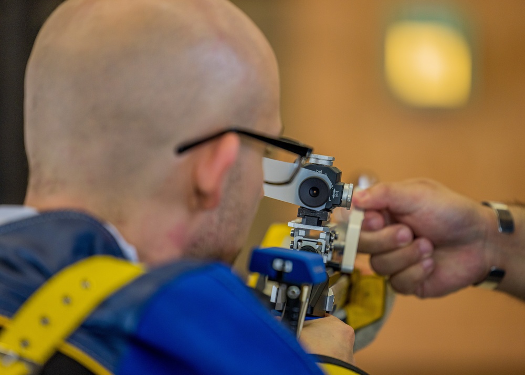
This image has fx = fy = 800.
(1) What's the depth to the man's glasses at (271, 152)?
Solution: 62.2 centimetres
